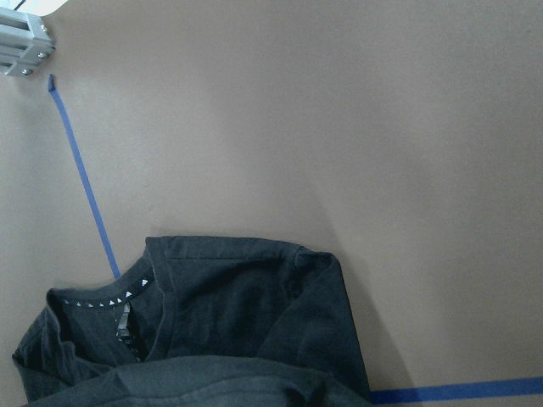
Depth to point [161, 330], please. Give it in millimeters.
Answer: around 352 millimetres
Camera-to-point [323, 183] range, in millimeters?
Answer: around 268 millimetres
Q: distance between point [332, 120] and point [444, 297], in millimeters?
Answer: around 131 millimetres
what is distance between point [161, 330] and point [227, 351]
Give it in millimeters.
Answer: around 69 millimetres
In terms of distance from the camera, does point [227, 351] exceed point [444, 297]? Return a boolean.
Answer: true
